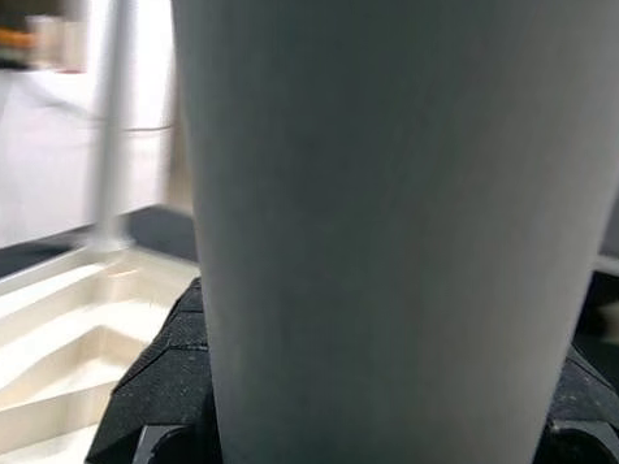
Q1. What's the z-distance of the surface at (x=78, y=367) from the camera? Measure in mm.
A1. It's about 390 mm away.

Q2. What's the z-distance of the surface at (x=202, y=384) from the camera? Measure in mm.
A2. It's about 65 mm away.

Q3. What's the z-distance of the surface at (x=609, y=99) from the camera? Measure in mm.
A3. It's about 45 mm away.

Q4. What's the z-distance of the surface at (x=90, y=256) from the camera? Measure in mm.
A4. It's about 543 mm away.

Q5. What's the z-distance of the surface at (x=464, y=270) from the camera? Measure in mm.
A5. It's about 49 mm away.

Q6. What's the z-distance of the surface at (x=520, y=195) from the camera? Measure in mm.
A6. It's about 47 mm away.

